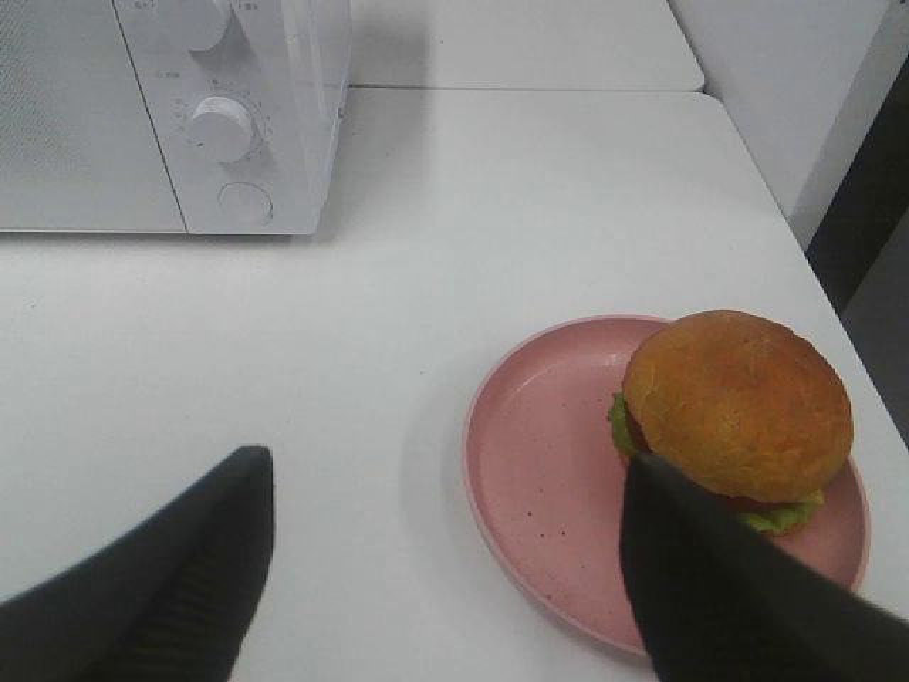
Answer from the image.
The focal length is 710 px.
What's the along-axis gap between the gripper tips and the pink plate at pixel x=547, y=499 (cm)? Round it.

21 cm from the fingertips.

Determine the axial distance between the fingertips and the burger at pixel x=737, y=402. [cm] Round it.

17 cm.

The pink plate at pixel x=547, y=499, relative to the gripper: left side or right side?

For the pink plate at pixel x=547, y=499, it's right.

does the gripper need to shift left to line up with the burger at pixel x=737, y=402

Nope

